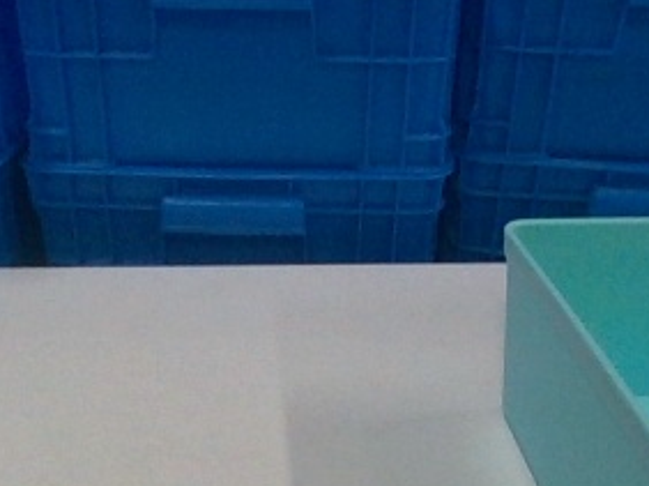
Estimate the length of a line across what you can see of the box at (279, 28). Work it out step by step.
Actual size ~ 28.9 cm
Edge pixels: (22, 25), (457, 31)
Size in the image = sqrt((457 - 22)**2 + (31 - 25)**2) = 435 px
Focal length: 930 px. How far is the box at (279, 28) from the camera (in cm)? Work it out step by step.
Distance from the camera = focal length * actual size / size in the image = 930 * 28.9 / 435 = 61.8 cm
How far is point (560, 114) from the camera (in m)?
0.675
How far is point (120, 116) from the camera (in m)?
0.647
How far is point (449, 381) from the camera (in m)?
0.510
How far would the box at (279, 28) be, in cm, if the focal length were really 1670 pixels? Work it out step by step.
Distance from the camera = focal length * actual size / size in the image = 1670 * 28.9 / 435 = 110.9 cm
